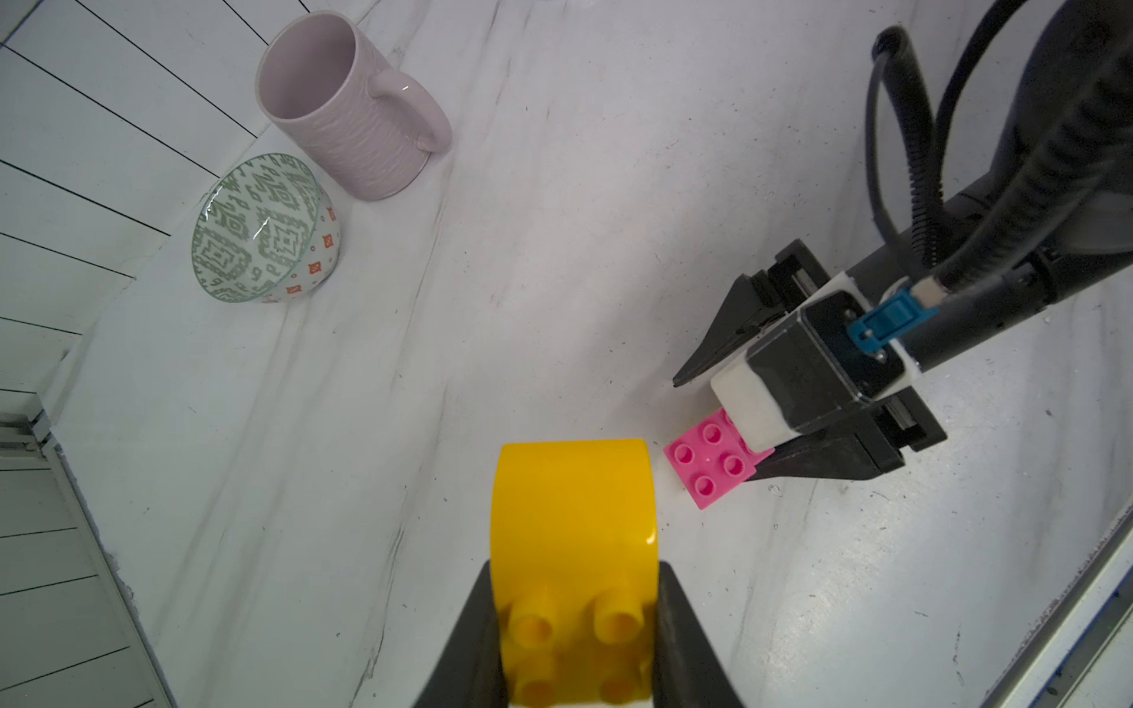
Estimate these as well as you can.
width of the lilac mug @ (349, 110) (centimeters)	8.7
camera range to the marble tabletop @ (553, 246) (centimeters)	30.5
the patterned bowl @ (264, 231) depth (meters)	0.336
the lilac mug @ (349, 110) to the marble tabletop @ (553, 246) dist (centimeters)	16.7
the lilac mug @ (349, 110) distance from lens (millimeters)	281
